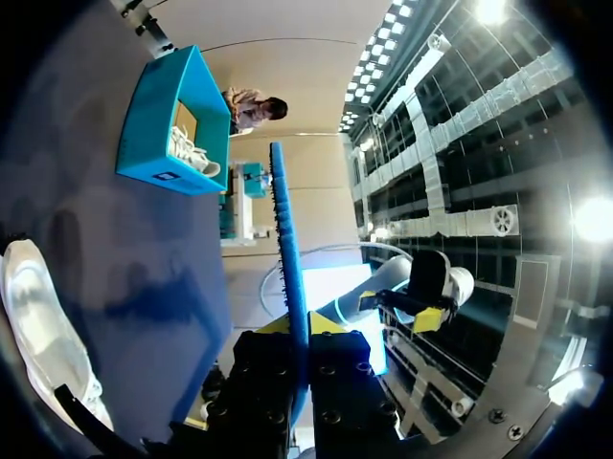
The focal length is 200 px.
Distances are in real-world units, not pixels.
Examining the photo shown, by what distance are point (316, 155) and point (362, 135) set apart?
5.406 meters

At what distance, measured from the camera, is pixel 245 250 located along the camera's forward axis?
7.244ft

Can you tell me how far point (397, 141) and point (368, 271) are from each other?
5.213 meters

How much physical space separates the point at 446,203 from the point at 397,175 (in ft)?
6.048

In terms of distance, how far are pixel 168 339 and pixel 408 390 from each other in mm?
7496

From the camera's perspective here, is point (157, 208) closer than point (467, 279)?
No

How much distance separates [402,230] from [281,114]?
5432 mm

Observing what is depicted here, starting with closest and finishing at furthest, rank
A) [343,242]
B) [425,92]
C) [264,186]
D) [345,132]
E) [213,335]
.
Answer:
1. [213,335]
2. [264,186]
3. [343,242]
4. [425,92]
5. [345,132]

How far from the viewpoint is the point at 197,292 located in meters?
0.627

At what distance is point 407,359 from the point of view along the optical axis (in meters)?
5.020

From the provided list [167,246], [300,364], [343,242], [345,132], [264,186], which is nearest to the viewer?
[300,364]

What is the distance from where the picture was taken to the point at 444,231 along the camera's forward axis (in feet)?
13.661

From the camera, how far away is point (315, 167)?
2513 millimetres

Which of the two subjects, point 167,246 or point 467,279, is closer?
point 467,279

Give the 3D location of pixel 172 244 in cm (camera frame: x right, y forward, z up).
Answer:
(-37.7, 49.4, -2.8)

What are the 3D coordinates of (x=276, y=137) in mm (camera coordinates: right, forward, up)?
(-392, 2589, 1363)

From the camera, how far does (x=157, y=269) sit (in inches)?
16.00

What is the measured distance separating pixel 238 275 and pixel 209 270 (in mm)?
1457

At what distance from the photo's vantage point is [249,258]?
219.4 cm

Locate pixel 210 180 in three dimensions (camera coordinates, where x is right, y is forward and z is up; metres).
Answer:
(-0.244, 0.473, 0.141)

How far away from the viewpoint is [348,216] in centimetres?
241.0

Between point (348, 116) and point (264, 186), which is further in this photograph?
point (348, 116)

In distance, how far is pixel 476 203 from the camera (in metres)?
3.292
